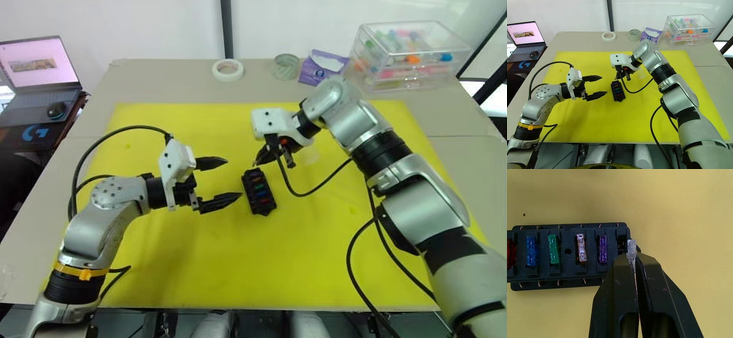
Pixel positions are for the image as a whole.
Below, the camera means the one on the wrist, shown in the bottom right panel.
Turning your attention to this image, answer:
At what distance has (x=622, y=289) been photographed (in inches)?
2.60

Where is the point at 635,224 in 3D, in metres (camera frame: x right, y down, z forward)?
(0.014, -0.025, 0.157)

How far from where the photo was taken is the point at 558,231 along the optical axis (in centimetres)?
12.2

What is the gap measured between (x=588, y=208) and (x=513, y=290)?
8.7 cm

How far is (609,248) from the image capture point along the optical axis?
0.13 m

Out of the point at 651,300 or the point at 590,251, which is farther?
the point at 590,251

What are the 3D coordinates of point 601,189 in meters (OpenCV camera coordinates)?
(-0.017, -0.057, 0.156)

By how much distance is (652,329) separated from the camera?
6.3 centimetres

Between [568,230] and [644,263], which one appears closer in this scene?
[644,263]

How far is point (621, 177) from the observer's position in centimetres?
16.0

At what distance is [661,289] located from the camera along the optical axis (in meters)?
0.07

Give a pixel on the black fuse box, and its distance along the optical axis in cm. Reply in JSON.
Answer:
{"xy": [564, 253], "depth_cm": 12.2}

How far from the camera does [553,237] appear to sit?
11.8 centimetres

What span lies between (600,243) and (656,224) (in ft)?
0.20

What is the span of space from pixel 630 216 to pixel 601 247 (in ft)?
0.17

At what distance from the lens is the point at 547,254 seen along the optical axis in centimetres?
12.1

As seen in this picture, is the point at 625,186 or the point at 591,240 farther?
the point at 625,186

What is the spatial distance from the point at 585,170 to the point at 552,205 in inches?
1.73
